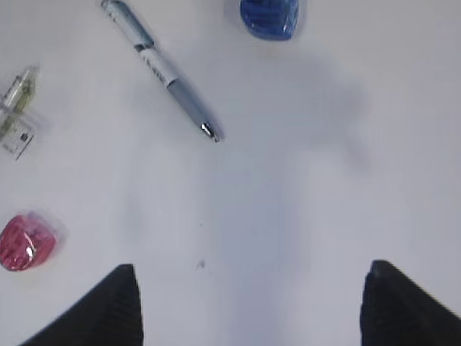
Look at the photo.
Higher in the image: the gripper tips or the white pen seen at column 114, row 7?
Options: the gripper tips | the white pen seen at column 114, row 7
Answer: the white pen seen at column 114, row 7
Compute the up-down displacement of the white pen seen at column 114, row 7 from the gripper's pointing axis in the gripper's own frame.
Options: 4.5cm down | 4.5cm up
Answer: 4.5cm up
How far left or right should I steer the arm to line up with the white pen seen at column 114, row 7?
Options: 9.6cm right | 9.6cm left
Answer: 9.6cm left
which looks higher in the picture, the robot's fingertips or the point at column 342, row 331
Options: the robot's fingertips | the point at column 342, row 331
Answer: the robot's fingertips
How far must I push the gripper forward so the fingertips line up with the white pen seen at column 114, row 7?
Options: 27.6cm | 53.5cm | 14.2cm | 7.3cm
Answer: 27.6cm
